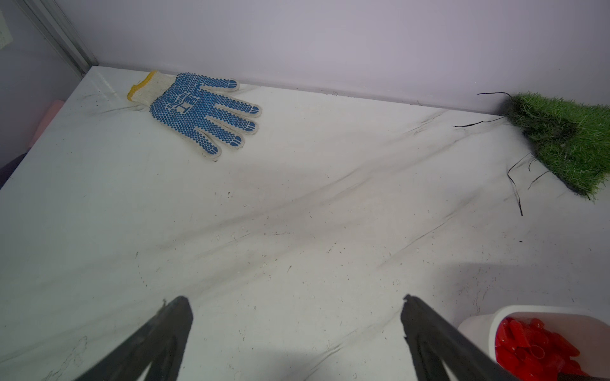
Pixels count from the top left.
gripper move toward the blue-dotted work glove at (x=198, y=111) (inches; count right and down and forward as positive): [-6.9, -1.2, +12.6]
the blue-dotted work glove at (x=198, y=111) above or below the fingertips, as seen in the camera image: above
